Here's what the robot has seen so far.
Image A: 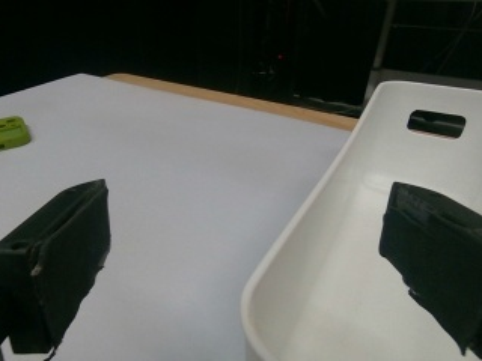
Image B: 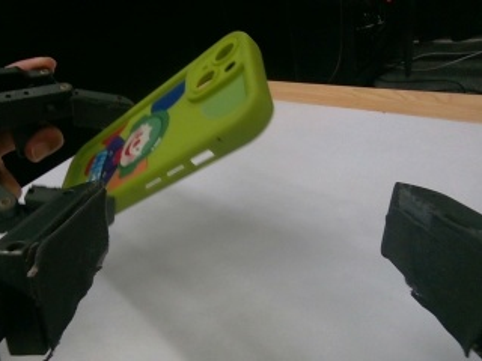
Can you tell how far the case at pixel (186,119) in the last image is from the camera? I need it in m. Roughly 0.16 metres
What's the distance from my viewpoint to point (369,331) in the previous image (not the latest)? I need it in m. Roughly 0.19 metres
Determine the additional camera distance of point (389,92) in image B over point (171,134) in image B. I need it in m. Roughly 0.32 metres
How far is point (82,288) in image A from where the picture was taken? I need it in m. Roughly 0.07 metres
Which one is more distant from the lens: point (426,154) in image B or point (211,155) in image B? Point (426,154) in image B
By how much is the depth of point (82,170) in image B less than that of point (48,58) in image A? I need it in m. 0.97 metres
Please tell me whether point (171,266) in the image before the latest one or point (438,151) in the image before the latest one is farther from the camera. Point (438,151) in the image before the latest one
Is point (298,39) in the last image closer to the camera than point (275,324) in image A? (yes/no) No
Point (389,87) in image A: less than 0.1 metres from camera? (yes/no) No
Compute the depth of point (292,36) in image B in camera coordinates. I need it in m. Roughly 1.46 metres
